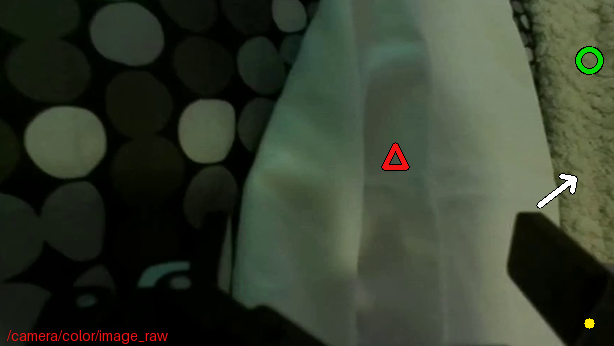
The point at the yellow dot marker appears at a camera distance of 4 inches.
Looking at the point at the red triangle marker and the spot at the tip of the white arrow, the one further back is the spot at the tip of the white arrow.
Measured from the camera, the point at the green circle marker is 16 inches away.
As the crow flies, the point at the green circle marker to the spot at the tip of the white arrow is 4 inches.
